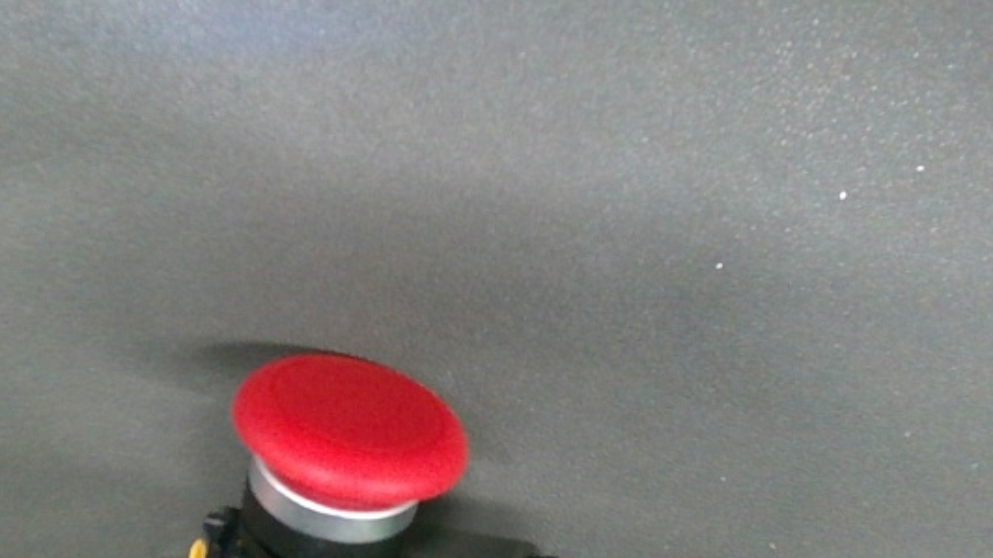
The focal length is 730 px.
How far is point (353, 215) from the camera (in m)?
0.128
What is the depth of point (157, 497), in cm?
14.4
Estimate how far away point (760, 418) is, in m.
0.146
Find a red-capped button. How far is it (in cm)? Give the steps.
Location: (355, 437)
Opposite edges: (239, 432), (463, 432)
Size in pixels = 463 - 239 = 224 px
Actual size ~ 3.7 cm
Depth = focal length * actual size / size in pixels = 730 * 3.7 / 224 = 12.1 cm
